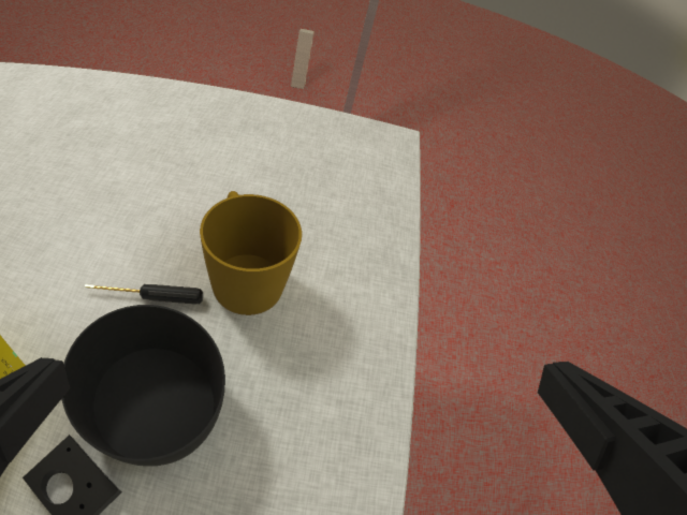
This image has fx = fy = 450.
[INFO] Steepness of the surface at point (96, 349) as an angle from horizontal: 81 deg
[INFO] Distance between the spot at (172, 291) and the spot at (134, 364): 3.2 in
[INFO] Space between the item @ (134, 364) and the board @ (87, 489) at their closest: 0.6 in
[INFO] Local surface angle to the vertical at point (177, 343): 13 deg
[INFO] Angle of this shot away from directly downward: 40 deg
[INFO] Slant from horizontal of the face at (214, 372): 80 deg
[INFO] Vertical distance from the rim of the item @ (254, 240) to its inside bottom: 3.1 in
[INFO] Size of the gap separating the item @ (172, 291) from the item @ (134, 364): 1.8 in
